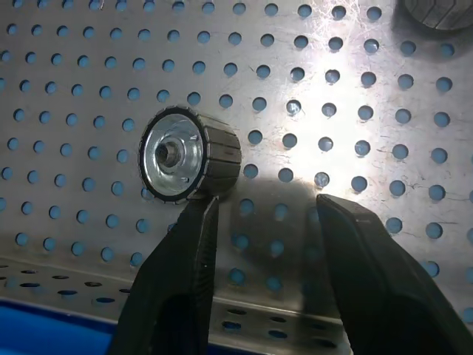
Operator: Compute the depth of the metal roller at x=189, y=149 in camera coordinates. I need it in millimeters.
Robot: The camera is 103 millimeters from the metal roller at x=189, y=149.
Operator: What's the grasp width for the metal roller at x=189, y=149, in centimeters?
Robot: Roughly 4.1 centimeters.
